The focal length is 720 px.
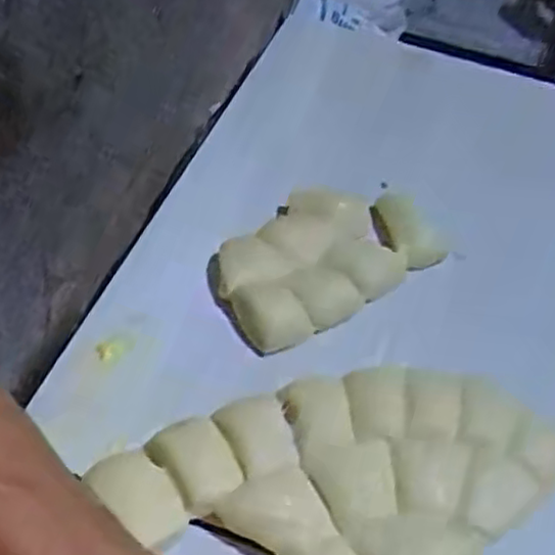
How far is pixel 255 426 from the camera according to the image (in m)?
0.368

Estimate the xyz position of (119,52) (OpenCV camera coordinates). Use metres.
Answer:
(-0.109, -0.154, 0.510)

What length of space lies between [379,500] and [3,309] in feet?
0.733

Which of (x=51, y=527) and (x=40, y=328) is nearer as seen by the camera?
(x=51, y=527)

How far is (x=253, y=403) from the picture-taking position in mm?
382

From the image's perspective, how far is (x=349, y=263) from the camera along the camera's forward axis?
0.457 m

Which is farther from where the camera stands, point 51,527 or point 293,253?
point 293,253

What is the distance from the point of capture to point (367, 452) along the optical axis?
364 mm

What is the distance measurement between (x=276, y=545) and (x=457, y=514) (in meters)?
0.091

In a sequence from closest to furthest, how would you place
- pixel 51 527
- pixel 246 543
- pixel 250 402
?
pixel 51 527
pixel 246 543
pixel 250 402

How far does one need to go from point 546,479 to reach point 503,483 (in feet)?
0.072

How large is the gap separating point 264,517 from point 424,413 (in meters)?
0.102

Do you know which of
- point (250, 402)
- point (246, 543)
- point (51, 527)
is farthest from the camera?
point (250, 402)

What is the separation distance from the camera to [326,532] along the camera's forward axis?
1.077ft

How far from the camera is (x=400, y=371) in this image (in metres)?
0.398

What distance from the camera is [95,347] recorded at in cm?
40.9

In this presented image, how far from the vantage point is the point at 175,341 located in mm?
427

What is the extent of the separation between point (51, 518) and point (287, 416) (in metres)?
0.149

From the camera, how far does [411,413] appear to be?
0.374m

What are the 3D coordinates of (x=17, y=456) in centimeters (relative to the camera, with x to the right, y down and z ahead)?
(-9.7, 6.7, 26.5)

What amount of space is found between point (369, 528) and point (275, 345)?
120 mm

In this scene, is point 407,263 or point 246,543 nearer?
point 246,543

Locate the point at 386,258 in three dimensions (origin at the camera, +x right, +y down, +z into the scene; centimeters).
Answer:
(7.0, -1.2, 46.5)
